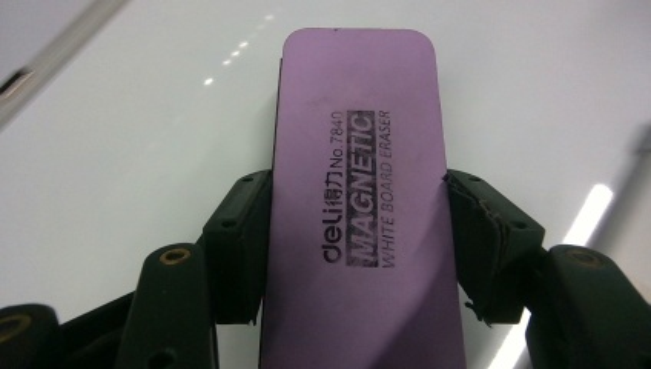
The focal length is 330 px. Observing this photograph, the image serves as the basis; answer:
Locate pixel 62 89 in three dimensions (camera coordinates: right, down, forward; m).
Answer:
(-0.129, -0.047, 0.162)

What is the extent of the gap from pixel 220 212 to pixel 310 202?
2.2 cm

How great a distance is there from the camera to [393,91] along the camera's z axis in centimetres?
9.3

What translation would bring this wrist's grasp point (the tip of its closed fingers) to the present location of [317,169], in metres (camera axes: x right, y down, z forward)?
(-0.012, -0.011, -0.027)

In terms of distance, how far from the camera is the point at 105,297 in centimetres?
12.8

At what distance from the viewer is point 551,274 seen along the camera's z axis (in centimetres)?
6.1

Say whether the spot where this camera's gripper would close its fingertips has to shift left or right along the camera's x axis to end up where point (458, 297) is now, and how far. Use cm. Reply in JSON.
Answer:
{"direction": "right", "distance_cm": 2.1}

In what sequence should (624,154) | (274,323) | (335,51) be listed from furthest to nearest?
(624,154)
(335,51)
(274,323)

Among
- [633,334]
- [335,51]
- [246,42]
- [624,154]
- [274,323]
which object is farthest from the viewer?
[246,42]

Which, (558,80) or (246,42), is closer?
(558,80)

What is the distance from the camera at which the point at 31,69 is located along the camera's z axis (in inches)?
6.55

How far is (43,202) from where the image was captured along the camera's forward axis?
145 millimetres

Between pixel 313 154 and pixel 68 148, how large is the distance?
5.19 inches

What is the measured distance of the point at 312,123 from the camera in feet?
0.296

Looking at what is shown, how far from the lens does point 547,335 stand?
0.202ft

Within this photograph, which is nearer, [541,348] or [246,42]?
[541,348]

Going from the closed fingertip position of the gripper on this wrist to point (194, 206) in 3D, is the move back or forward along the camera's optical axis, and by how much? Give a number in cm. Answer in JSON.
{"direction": "forward", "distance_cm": 2.1}

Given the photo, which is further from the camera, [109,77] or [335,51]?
[109,77]

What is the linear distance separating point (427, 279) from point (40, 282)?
0.151 meters

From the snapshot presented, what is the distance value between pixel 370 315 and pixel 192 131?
0.366 feet

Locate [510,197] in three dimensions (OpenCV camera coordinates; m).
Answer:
(0.067, 0.005, 0.120)

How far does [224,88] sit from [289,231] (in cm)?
9.5

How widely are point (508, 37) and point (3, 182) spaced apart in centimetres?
23.2

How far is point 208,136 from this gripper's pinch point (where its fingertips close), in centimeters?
7.3

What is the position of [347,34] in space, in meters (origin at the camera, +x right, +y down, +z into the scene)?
(0.007, -0.045, 0.099)

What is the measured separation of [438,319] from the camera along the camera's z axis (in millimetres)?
75

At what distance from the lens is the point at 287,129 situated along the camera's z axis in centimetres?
9.0
